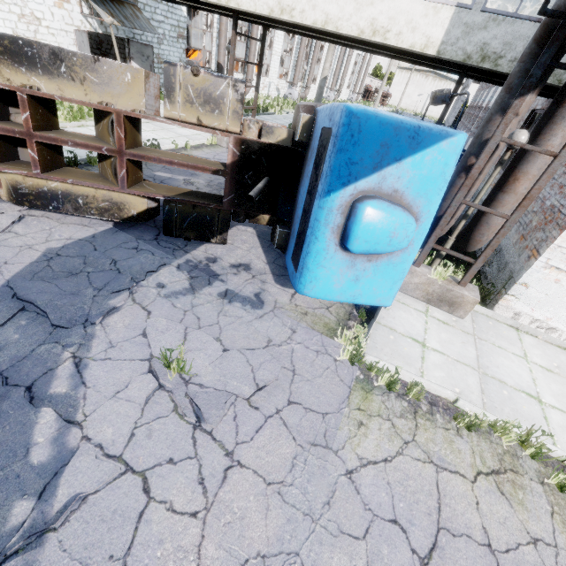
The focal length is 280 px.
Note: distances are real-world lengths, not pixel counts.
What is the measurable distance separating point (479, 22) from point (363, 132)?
7.22m

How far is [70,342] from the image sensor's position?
3807mm

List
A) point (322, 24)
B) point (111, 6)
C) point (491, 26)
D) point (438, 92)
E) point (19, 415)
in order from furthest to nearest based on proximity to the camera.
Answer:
point (111, 6)
point (322, 24)
point (491, 26)
point (438, 92)
point (19, 415)

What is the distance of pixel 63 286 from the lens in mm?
4441

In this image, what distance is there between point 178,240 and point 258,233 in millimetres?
1974

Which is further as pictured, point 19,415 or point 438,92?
point 438,92

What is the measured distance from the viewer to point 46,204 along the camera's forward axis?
5.66 m

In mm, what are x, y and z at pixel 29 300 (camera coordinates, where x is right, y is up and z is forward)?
(-3573, -243, 3990)

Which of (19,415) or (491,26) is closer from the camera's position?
(19,415)

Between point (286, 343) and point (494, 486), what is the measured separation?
10.5 feet

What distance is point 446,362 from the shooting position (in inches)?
199

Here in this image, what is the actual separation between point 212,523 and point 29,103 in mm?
6706

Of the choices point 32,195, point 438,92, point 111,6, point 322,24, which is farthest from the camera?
point 111,6

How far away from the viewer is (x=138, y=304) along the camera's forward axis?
4.56 m

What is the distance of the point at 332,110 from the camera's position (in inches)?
151

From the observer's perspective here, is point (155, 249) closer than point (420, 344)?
No

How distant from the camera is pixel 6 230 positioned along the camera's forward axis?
207 inches

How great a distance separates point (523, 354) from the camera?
5.72 m

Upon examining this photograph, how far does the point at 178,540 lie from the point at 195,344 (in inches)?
85.6

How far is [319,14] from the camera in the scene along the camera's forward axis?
8500 mm

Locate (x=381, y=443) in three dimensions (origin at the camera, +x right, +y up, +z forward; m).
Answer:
(1.27, -2.07, 3.66)

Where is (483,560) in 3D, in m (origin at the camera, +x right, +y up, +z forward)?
(2.08, -2.87, 2.93)

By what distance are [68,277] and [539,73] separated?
26.0ft
